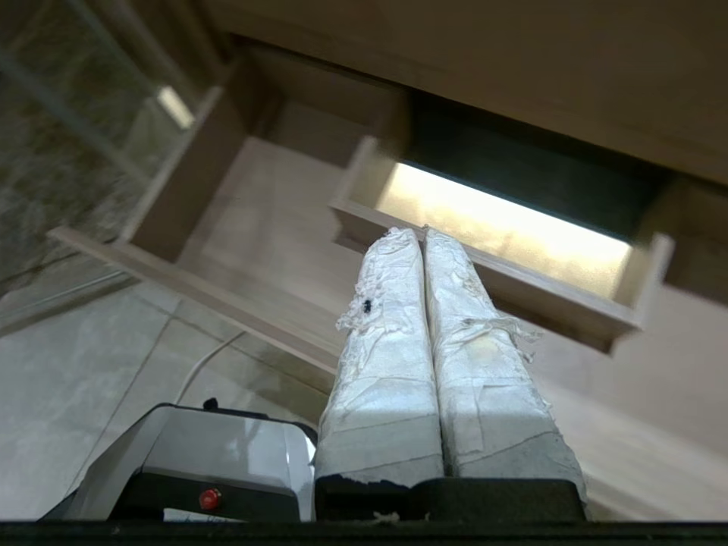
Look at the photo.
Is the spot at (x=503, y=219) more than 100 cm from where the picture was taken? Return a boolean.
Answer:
false
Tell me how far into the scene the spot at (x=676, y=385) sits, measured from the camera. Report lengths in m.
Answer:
about 0.64 m
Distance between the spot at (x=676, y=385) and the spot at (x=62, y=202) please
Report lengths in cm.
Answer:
about 130 cm
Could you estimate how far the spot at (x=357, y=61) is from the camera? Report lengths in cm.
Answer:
about 66 cm
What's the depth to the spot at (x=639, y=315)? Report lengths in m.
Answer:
about 0.56 m
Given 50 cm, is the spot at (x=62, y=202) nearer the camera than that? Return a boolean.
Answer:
false
